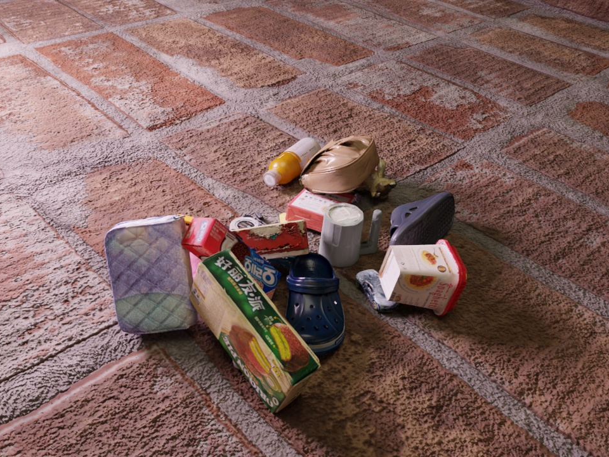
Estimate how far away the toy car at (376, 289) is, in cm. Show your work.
Endpoints: (362, 270), (389, 311)
True size ≈ 9.2 cm
Size in pixels = sqrt((389 - 362)^2 + (311 - 270)^2) = 49 px
Focal length ≈ 580 px
Distance from the camera = focal length * true size / size in pixels = 580 * 9.2 / 49 = 108.9 cm
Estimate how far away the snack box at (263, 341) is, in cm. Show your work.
Endpoints: (199, 263), (302, 390)
True size ≈ 25.4 cm
Size in pixels = sqrt((302 - 199)^2 + (390 - 263)^2) = 164 px
Distance from the camera = focal length * true size / size in pixels = 580 * 25.4 / 164 = 89.8 cm
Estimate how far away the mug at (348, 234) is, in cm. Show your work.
Endpoints: (346, 203), (346, 267)
True size ≈ 12.8 cm
Size in pixels = 267 - 203 = 64 px
Distance from the camera = focal length * true size / size in pixels = 580 * 12.8 / 64 = 116.0 cm
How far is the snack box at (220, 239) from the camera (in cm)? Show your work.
Endpoints: (181, 244), (279, 273)
True size ≈ 17.7 cm
Size in pixels = sqrt((279 - 181)^2 + (273 - 244)^2) = 102 px
Distance from the camera = focal length * true size / size in pixels = 580 * 17.7 / 102 = 100.6 cm
